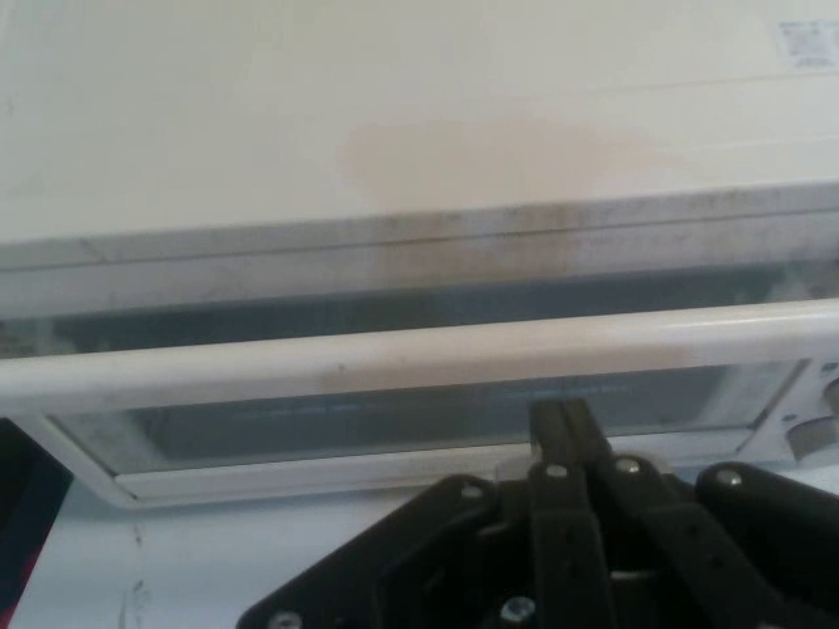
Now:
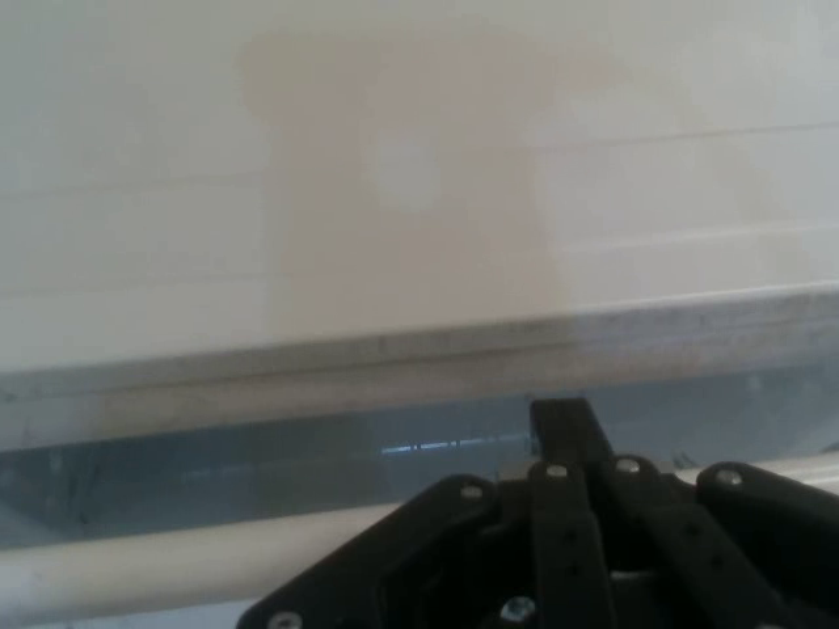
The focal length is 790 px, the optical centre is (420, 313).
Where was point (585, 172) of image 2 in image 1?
[509, 119]
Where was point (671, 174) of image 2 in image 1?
[572, 121]
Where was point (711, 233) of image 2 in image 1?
[595, 159]
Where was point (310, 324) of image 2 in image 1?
[302, 212]
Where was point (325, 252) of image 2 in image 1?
[318, 168]
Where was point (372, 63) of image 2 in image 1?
[364, 47]
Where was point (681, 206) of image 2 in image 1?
[576, 141]
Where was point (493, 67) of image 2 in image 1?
[451, 49]
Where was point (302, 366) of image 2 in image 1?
[298, 246]
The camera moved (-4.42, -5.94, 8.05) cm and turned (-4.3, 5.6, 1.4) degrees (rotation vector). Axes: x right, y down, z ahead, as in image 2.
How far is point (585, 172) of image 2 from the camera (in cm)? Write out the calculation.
Match in image 1: (509, 119)
Lens distortion: small
Corrected for the turn = (509, 119) rotated by (4.3, -5.6, -1.4) degrees = (427, 55)
Parallax in x = 427 - 585 = -158 px
Pixels from centre = 427 - 420 = 7 px
Depth = (focal length * move right - pixels from centre * move ahead) / parallax = (790 * (-4.42) - 7 * 8.05) / (-158) = (-3491.8 - 56.35) / (-158) = -3548.15 / (-158) = 22.5 cm
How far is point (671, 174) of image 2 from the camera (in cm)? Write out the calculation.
Match in image 1: (572, 121)
Lens distortion: small
Corrected for the turn = (572, 121) rotated by (4.3, -5.6, -1.4) degrees = (490, 57)
Parallax in x = 490 - 671 = -181 px
Pixels from centre = 490 - 420 = 70 px
Depth = (focal length * move right - pixels from centre * move ahead) / parallax = (790 * (-4.42) - 70 * 8.05) / (-181) = (-3491.8 - 563.5) / (-181) = -4055.3 / (-181) = 22.4 cm
